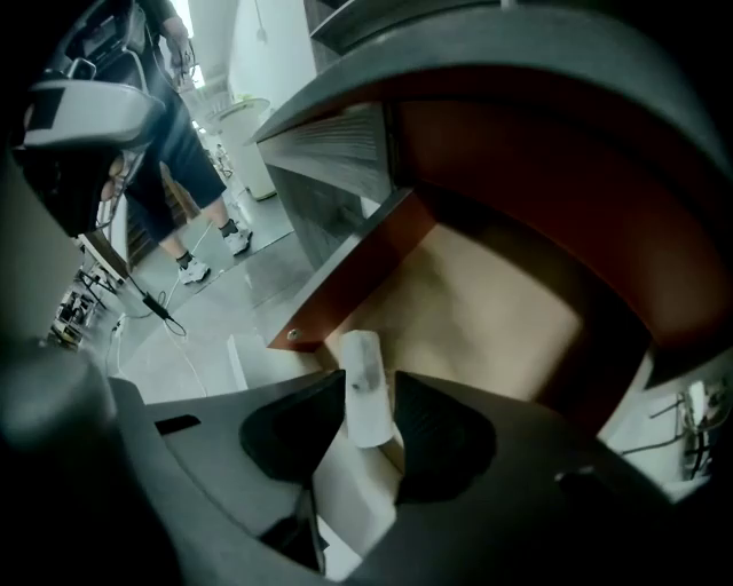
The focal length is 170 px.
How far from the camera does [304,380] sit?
0.257 feet

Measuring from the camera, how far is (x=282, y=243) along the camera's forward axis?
0.859m

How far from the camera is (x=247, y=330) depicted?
0.853 meters

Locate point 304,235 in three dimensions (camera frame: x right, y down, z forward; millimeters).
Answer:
(-292, -252, 743)

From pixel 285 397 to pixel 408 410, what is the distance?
2.51 inches

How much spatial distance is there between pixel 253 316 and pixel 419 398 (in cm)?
106.6

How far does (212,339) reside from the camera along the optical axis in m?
0.811

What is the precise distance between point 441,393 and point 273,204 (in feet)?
4.816

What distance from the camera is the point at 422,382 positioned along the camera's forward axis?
0.240 feet

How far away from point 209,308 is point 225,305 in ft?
0.456

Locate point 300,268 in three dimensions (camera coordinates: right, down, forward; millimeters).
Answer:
(-385, -124, 944)

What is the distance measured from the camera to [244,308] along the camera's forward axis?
0.898 metres

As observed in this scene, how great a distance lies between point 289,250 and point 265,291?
291 millimetres

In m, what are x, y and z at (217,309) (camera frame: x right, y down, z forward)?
(-0.953, 0.123, 0.883)

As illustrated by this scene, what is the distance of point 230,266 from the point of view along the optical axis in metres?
0.899

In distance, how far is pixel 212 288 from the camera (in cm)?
89.9

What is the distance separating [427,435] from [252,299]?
1.113 m

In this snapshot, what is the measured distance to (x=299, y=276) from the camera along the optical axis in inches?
37.65
